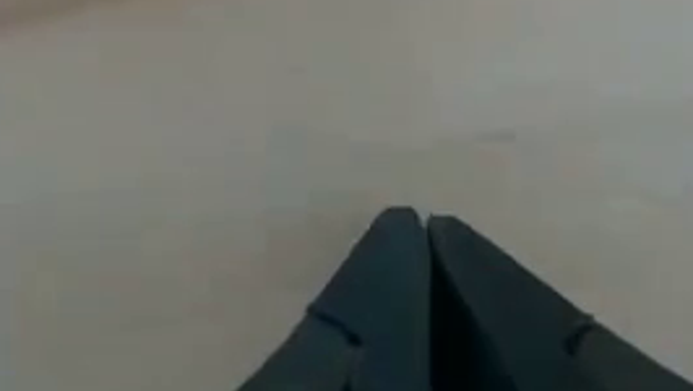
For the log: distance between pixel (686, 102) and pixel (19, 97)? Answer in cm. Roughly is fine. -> The distance is about 9 cm.
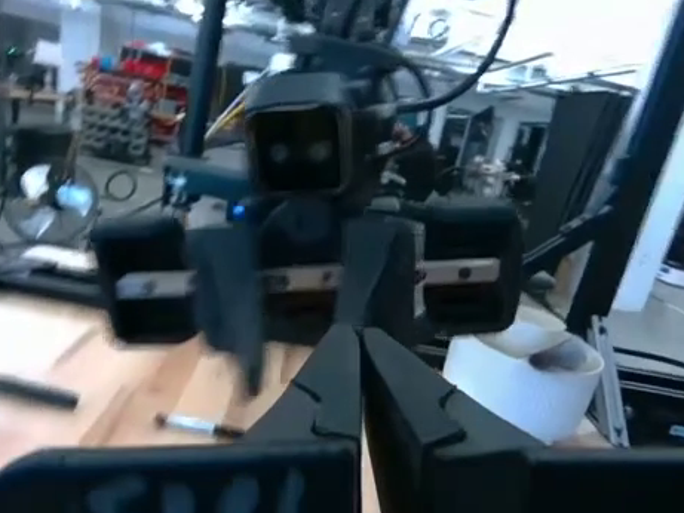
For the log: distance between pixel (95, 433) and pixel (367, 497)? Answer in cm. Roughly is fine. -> The distance is about 22 cm.
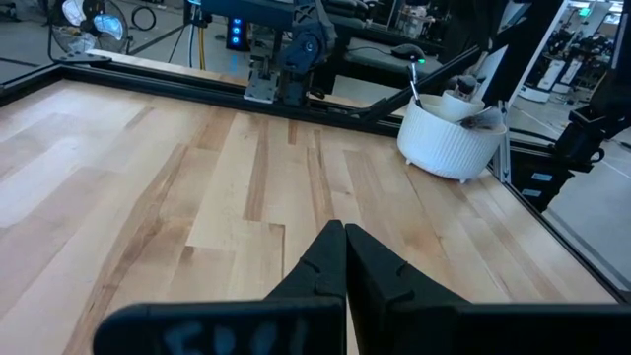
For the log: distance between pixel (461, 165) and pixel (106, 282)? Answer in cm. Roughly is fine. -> The distance is about 44 cm.
